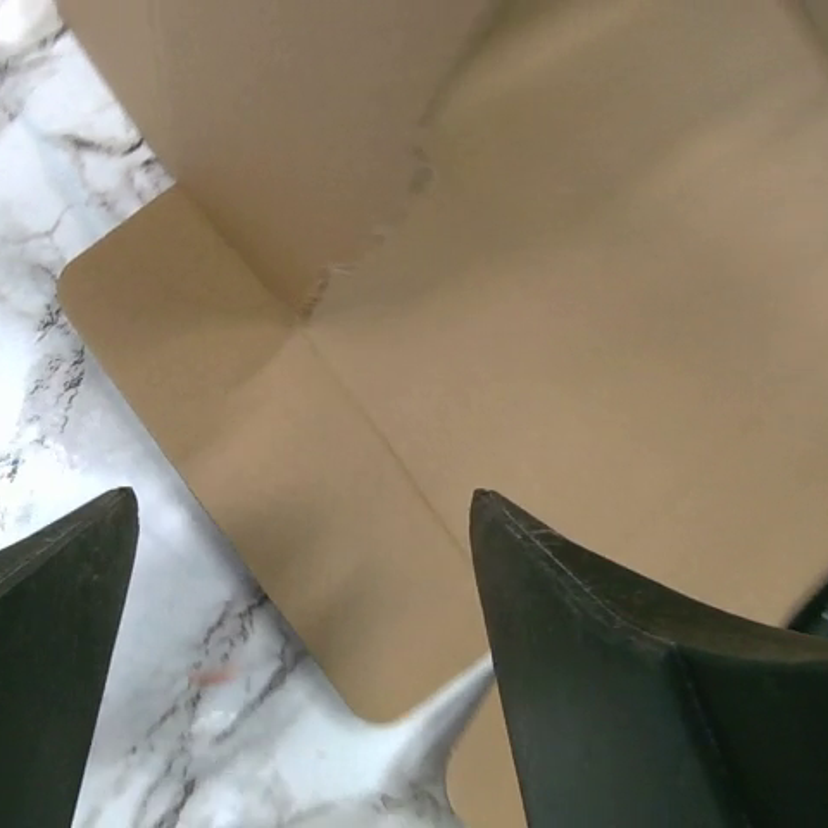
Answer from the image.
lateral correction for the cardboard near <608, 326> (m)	right 0.107
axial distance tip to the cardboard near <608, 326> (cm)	10.2
